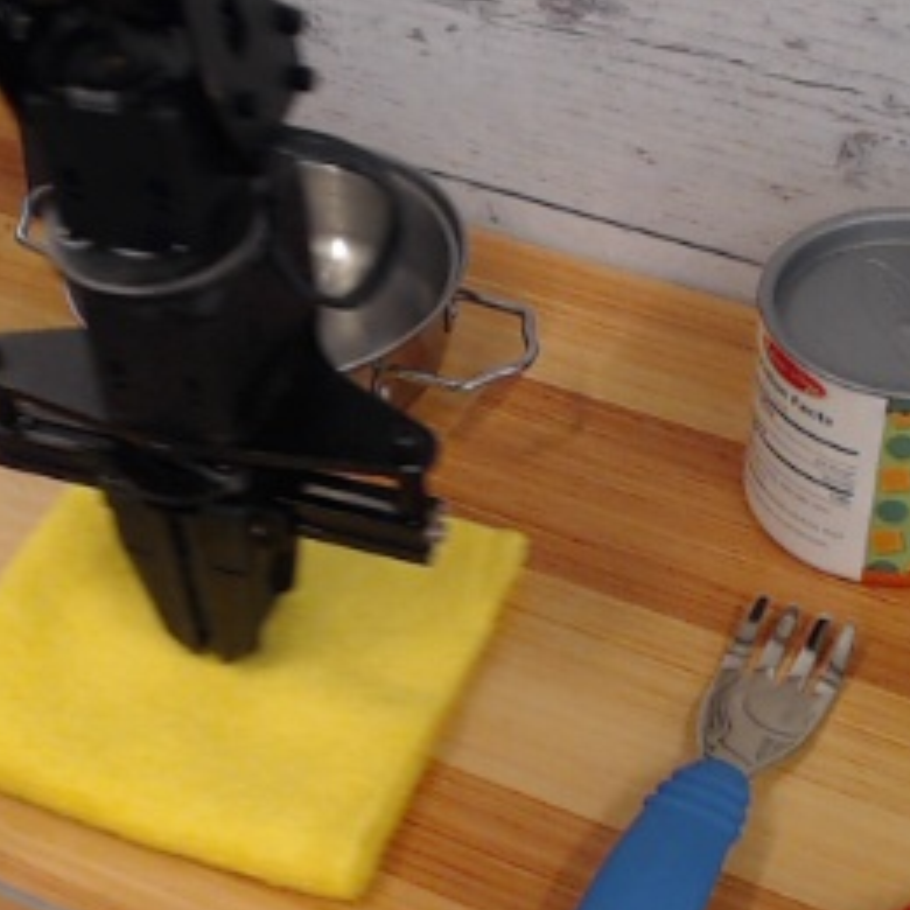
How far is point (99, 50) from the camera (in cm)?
36.9
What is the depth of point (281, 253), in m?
0.417
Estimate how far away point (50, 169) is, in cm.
37.5
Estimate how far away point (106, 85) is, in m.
0.362
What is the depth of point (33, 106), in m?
0.365
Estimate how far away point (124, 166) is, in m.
0.370
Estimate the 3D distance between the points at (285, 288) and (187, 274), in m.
0.045
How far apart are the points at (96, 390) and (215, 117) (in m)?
0.083
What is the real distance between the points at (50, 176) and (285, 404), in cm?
6.9
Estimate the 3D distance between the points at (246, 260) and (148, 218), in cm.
2.0
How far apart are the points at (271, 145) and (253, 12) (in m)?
0.027
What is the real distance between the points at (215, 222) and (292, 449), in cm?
5.0
